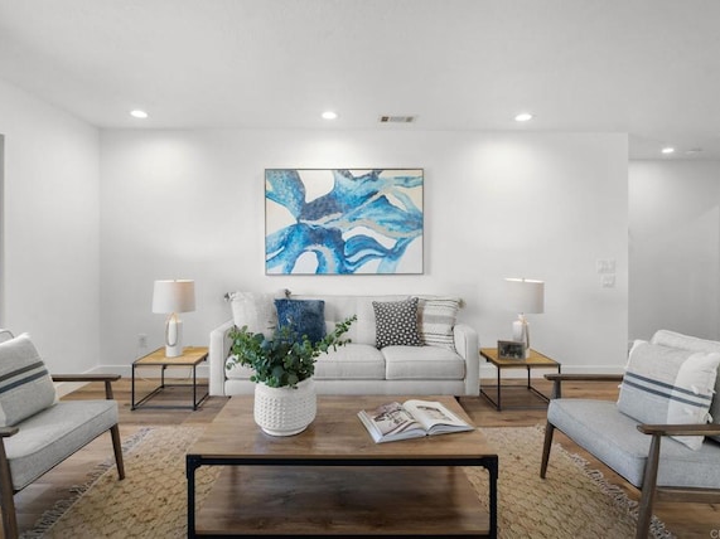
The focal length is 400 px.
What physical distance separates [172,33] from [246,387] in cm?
250

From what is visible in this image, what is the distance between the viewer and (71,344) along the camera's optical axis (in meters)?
3.61

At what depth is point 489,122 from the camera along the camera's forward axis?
388 centimetres

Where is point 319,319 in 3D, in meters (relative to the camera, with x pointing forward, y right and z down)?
(3.53, -0.36, 0.44)

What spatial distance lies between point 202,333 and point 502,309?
3097mm

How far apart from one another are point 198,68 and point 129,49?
0.42 metres

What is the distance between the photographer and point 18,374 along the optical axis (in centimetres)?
190

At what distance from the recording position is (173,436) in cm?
278

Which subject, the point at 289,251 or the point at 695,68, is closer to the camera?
the point at 695,68

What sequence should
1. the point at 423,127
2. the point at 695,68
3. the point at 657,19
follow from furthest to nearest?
the point at 423,127 > the point at 695,68 > the point at 657,19

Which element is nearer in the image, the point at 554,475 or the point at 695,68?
the point at 554,475

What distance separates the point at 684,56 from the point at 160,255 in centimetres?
449

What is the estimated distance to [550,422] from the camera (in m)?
2.30

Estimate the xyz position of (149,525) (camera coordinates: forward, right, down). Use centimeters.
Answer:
(184, -98, 120)

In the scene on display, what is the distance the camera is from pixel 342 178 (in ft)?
13.3

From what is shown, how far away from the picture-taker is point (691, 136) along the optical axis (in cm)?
438

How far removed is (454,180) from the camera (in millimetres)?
4159

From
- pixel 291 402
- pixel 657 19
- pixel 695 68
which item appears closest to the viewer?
pixel 291 402

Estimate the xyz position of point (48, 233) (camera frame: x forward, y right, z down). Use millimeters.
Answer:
(3328, -2656, -307)

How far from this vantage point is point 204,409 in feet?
10.7

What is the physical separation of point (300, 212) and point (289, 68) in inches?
60.8

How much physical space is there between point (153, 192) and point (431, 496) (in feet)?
12.2

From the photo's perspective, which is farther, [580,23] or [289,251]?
[289,251]
